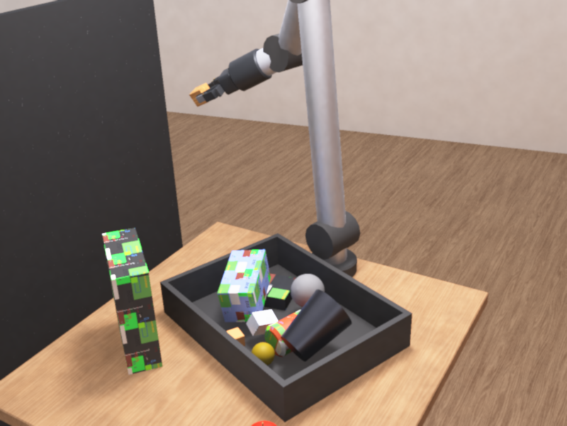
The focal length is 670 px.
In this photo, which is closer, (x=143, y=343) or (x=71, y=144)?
(x=143, y=343)

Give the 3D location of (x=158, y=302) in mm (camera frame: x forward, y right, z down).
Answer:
(1405, -263, 189)

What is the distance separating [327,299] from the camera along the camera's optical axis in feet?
3.812

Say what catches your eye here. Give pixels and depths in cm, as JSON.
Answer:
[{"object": "ball", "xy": [264, 352], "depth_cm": 118.8}, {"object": "block", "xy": [261, 321], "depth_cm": 123.5}, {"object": "box", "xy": [244, 285], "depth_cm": 127.3}, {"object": "cup", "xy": [315, 325], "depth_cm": 115.0}]

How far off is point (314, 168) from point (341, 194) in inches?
3.22

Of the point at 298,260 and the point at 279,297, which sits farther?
the point at 298,260

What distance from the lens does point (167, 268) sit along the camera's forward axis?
60.11 inches

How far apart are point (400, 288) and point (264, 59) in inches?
23.21

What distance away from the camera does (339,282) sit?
1.351 meters

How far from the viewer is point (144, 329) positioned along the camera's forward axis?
117.5 centimetres

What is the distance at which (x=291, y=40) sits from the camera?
1.405 meters

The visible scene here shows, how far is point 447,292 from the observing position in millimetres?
1402

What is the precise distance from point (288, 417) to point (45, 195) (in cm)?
68.7

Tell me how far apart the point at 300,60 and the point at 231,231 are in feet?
1.505

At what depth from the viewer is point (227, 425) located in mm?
1089

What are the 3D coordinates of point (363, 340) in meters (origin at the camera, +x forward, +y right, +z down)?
(1.153, 0.138, 0.220)

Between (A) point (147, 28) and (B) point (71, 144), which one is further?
(A) point (147, 28)

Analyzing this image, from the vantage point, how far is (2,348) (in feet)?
4.489
